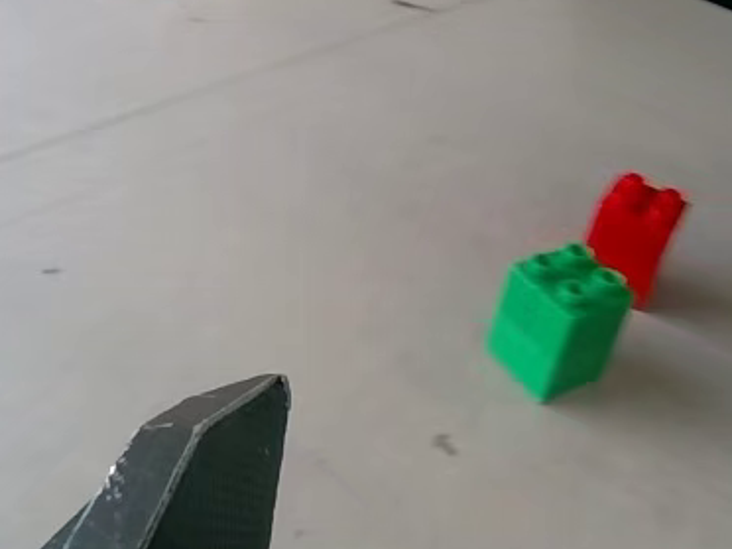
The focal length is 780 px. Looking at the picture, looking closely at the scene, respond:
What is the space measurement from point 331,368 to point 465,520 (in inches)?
2.76

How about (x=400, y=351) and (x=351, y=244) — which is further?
(x=351, y=244)

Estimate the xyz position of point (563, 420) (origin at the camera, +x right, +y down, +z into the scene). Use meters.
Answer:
(0.065, 0.048, 0.247)

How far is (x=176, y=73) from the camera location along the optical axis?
42.4 cm

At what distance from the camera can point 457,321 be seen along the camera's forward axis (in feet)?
0.925

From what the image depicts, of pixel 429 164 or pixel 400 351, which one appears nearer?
pixel 400 351

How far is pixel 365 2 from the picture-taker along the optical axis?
55.4cm

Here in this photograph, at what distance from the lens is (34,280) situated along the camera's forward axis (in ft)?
0.906

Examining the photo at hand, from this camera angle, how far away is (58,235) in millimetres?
299

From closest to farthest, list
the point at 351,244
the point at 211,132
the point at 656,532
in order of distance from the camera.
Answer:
1. the point at 656,532
2. the point at 351,244
3. the point at 211,132

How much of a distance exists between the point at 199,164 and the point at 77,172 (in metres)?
0.049

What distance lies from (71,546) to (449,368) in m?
0.202

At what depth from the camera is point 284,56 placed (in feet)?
1.509

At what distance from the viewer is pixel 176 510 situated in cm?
6.9

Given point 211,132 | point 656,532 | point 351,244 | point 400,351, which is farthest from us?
point 211,132

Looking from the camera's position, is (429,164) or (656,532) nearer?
(656,532)

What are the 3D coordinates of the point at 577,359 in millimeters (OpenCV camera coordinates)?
(70, 28, 251)

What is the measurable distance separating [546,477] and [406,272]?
10.6 cm

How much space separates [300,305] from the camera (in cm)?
28.0

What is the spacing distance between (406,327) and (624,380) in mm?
80

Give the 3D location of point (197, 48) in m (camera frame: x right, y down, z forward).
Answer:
(-0.091, -0.124, 0.454)

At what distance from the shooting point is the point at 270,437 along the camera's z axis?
0.094 meters

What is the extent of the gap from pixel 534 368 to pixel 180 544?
20.0 cm
